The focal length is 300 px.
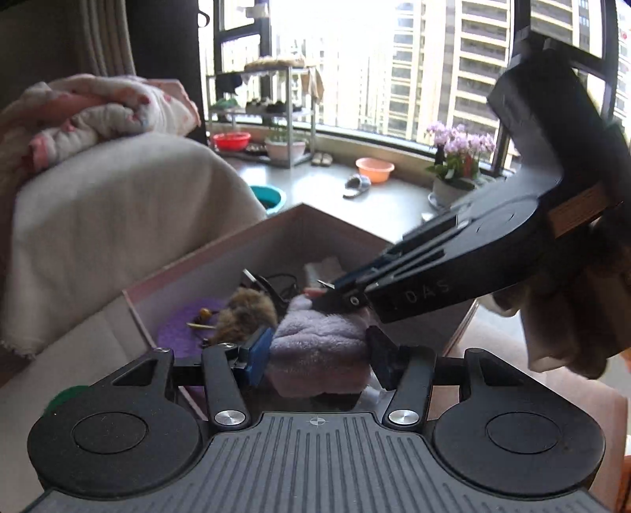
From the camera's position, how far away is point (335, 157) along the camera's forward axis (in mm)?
2136

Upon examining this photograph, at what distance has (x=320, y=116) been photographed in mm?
2146

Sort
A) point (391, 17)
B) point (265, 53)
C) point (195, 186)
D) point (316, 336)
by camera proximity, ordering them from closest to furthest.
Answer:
point (316, 336) → point (195, 186) → point (391, 17) → point (265, 53)

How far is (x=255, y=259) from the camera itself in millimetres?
287

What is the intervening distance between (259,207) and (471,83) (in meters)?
1.94

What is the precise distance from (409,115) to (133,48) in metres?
1.88

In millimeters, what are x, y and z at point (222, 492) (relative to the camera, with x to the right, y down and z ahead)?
(-17, 41, 37)

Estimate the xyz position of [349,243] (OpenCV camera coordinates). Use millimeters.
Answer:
(30, -14, 274)

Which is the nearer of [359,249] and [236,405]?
[236,405]

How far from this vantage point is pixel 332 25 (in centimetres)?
172.5

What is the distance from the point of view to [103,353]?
0.21 meters

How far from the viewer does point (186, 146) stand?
0.29 metres

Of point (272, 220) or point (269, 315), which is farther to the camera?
point (272, 220)

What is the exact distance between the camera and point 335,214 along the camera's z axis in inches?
58.91

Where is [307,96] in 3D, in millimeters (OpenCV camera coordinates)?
(-68, -1197, 1941)

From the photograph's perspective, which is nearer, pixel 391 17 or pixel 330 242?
pixel 330 242

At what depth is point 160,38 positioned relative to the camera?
554 millimetres

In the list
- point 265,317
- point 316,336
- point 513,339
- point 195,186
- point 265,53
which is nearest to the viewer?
point 316,336

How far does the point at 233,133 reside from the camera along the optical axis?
2.46m

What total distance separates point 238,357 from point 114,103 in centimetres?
44.7

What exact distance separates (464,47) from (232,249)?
2088 millimetres

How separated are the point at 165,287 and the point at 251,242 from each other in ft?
0.30

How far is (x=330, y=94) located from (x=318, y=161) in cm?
60.0
